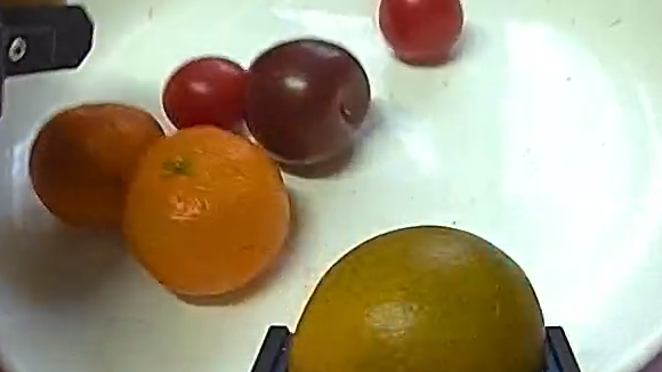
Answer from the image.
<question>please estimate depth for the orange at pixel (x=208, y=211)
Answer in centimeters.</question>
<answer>Roughly 17.0cm from the viewpoint.</answer>
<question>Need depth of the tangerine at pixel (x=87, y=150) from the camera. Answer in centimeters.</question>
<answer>18.7cm, roughly.</answer>
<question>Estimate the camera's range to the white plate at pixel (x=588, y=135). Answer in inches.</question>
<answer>Maybe 8.7in.</answer>
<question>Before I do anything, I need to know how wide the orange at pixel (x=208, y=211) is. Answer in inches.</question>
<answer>Probably around 1.7in.</answer>
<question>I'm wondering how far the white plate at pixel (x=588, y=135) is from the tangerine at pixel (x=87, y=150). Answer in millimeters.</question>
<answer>Close to 154mm.</answer>
